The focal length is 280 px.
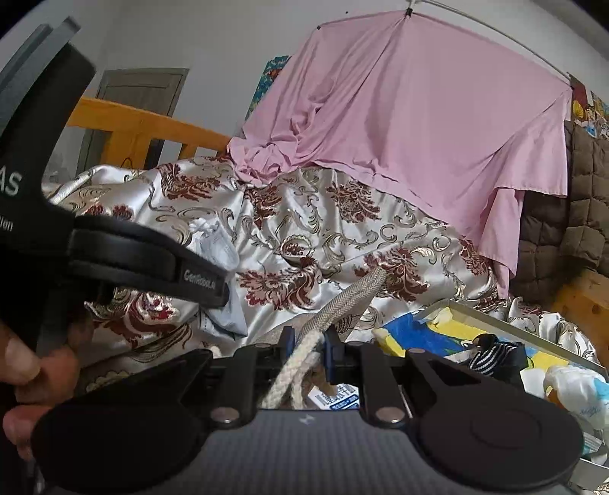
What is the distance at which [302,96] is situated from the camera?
1027 millimetres

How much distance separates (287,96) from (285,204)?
730 mm

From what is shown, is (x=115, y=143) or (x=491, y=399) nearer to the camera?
(x=491, y=399)

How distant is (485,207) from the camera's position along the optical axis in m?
0.77

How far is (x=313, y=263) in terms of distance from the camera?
0.44m

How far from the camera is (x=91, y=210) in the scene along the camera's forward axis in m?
0.19

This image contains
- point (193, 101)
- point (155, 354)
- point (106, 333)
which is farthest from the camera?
point (193, 101)

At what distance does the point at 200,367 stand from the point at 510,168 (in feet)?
3.16

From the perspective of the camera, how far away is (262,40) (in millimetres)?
1059

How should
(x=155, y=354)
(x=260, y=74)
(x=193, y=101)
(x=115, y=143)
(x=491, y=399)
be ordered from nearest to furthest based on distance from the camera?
(x=491, y=399), (x=155, y=354), (x=115, y=143), (x=260, y=74), (x=193, y=101)

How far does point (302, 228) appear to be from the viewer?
1.770ft

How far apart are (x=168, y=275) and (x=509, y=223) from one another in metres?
0.85

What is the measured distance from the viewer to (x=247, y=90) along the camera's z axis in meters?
1.14

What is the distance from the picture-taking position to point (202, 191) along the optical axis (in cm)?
47.6

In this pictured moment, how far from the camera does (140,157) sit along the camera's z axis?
1.674 ft

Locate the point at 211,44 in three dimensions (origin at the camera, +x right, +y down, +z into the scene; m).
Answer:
(-0.521, -1.190, 1.113)

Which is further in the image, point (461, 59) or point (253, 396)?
point (461, 59)

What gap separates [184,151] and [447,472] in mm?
788

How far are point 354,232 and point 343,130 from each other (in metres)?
0.58

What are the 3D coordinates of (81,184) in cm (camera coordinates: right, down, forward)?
(-29.0, -10.2, 26.3)

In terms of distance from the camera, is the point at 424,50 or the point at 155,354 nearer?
the point at 155,354

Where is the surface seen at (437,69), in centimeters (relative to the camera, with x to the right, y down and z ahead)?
(53.7, -81.2, 87.9)

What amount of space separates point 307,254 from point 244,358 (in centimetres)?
43.0
